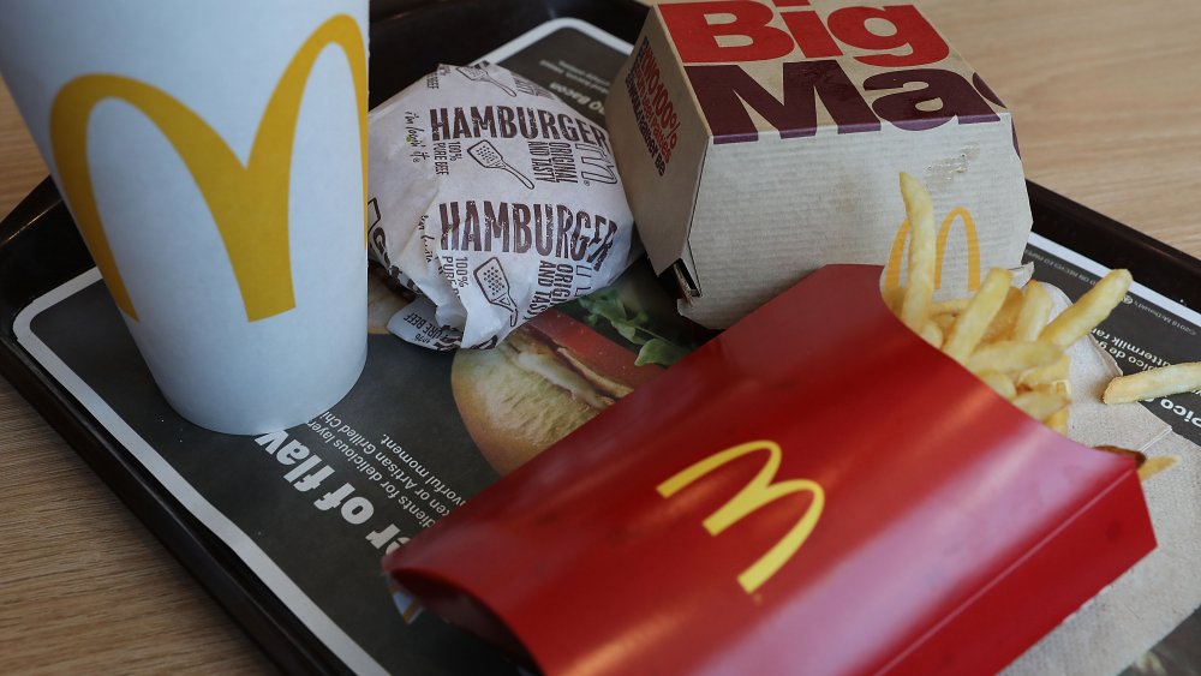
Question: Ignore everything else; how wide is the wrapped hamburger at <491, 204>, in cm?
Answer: 9.5

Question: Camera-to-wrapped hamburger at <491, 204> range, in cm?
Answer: 54.5

